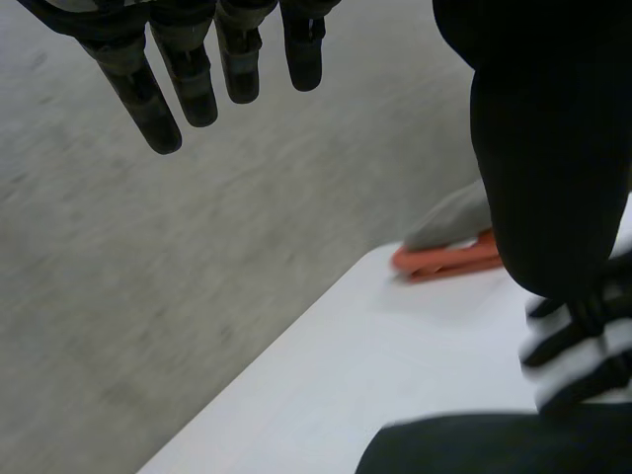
[request] Compute the depth of the spot at pixel (454, 122) in camera coordinates.
[reply] Approximately 1439mm
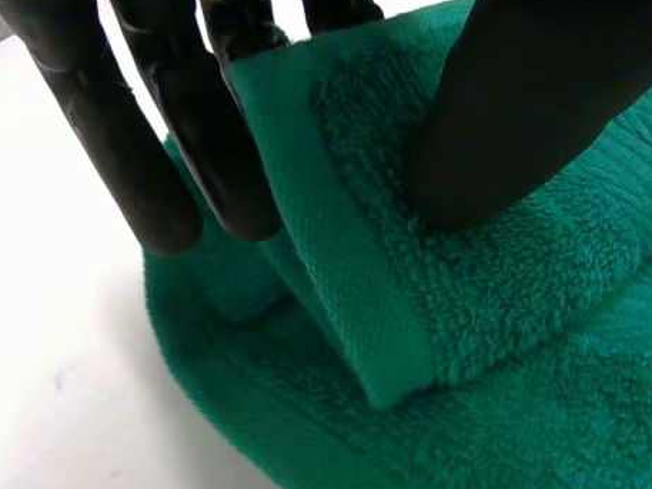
[request] Compute the depth of the spot at pixel (53, 439) in camera coordinates.
[reply] Approximately 176mm
